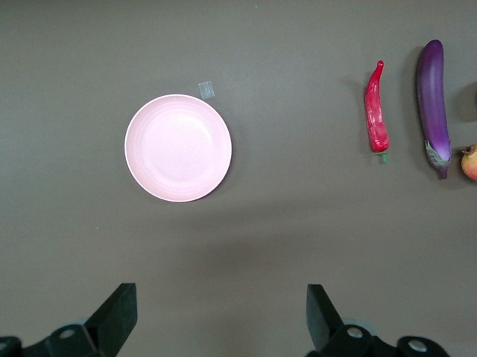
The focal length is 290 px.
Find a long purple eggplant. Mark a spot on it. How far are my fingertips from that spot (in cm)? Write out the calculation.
Where the fingertips would meet: at (222, 290), depth: about 16.4 cm
Long purple eggplant: at (431, 59), depth: about 49.8 cm
Forward = object depth - fingertip depth = 49.8 - 16.4 = 33.4 cm
Right of the fingertips: about 34.2 cm
Down from the fingertips: about -27.5 cm
Total distance = sqrt(forward^2 + right^2 + down^2) = sqrt(33.4^2 + 34.2^2 + (-27.5)^2) = 55.1 cm
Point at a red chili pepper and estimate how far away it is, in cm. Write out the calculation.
Position in the image: (376, 128)
Opposite edges: (373, 72), (379, 153)
Size in the image = sqrt((379 - 373)^2 + (153 - 72)^2) = 81 px
Real size: about 14.5 cm
Distance = focal length * real size / size in the image = 290 * 14.5 / 81 = 51.9 cm
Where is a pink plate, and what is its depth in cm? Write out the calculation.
Position in the image: (177, 144)
Opposite edges: (178, 94), (178, 201)
Size in the image = 201 - 94 = 107 px
Real size: about 19.6 cm
Distance = focal length * real size / size in the image = 290 * 19.6 / 107 = 53.1 cm
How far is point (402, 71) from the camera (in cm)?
53.2
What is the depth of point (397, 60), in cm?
52.9
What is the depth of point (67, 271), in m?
0.59
